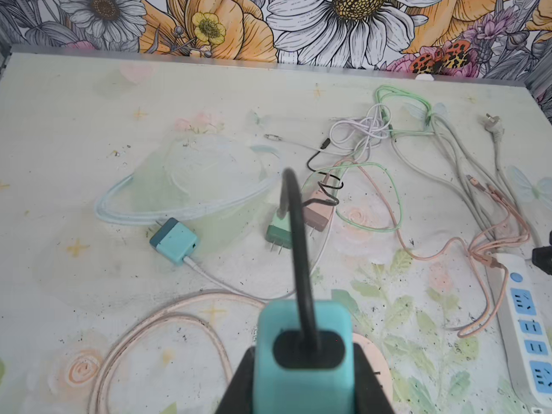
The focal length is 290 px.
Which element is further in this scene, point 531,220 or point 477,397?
point 531,220

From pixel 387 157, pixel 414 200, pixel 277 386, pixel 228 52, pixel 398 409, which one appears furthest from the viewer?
pixel 228 52

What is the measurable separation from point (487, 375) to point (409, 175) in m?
0.30

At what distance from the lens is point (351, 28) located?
22.40 inches

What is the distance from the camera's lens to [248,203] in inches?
17.48

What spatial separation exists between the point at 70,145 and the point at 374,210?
0.47 m

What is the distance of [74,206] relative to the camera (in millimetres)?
413

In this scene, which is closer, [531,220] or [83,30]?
[531,220]

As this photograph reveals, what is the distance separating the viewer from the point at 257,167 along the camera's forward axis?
474 mm

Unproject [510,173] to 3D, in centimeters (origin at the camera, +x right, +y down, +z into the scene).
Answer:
(47.7, -6.4, 53.9)

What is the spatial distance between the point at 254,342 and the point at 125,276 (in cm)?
17.6

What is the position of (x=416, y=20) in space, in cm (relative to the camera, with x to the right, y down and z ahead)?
(29.3, -36.3, 56.3)

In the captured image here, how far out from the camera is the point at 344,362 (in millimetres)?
73

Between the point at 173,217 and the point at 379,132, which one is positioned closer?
the point at 173,217

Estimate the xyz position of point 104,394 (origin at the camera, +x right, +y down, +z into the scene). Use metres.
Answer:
(-0.176, 0.182, 0.324)

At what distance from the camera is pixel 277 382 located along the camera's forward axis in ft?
0.24

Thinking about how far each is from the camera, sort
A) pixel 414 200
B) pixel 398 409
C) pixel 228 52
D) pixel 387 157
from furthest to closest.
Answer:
1. pixel 228 52
2. pixel 387 157
3. pixel 414 200
4. pixel 398 409

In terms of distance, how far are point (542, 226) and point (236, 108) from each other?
0.60 meters

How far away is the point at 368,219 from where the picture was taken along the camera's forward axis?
455 millimetres

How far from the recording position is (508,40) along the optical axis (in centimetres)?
61.7

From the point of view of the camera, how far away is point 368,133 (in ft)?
1.74

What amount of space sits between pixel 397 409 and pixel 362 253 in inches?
7.27

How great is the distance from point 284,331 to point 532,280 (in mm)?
563
